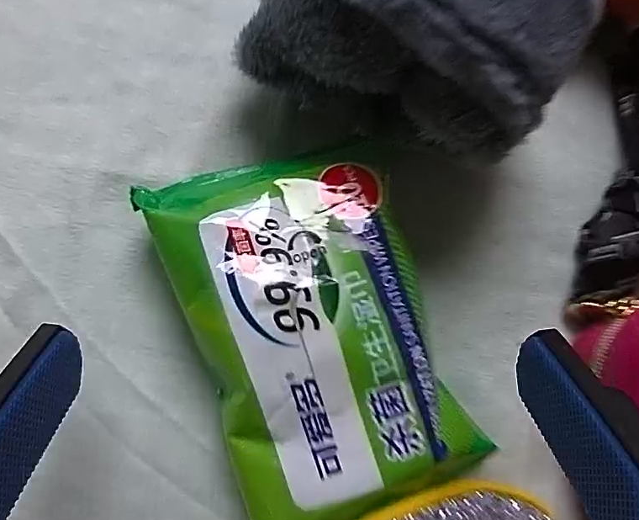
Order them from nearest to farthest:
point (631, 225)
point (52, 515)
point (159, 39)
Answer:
point (52, 515) < point (159, 39) < point (631, 225)

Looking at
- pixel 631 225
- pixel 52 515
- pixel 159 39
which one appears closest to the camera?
pixel 52 515

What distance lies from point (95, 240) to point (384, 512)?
103 millimetres

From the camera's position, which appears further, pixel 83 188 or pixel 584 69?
pixel 584 69

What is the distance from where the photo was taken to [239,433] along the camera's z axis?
117mm

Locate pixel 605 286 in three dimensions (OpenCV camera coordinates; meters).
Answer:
(0.098, 0.011, 0.157)

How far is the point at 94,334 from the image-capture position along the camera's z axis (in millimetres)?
121

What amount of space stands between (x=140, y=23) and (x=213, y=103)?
0.035 meters

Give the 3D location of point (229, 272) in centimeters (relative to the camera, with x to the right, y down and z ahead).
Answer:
(-2.1, 0.3, 11.8)

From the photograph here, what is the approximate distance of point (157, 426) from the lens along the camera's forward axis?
0.120 meters

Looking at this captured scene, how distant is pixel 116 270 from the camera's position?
0.124 m

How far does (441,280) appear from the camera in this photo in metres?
0.143

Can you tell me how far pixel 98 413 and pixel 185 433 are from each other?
2.2 centimetres

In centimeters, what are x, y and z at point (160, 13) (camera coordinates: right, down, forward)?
(-4.8, -7.3, 13.6)

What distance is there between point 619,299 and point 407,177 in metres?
0.087

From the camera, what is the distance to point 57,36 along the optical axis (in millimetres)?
128

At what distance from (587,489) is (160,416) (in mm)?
98

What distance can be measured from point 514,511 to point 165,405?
10.3 cm

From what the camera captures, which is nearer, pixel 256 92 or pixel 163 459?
pixel 163 459

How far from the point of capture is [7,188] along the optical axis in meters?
0.120

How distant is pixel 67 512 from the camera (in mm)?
111

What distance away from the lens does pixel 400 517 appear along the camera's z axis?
12.4 centimetres
